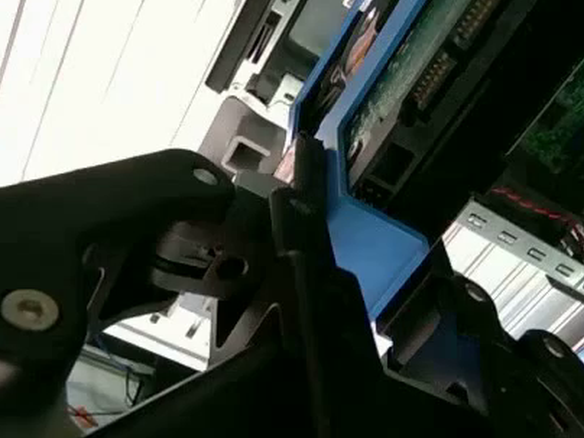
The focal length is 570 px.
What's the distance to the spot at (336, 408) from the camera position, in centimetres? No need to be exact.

7 cm

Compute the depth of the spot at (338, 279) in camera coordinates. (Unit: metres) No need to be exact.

0.10 m

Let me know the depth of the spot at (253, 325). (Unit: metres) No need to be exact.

0.10 m

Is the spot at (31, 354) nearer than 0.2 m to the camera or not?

yes

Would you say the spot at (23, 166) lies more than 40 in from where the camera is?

no

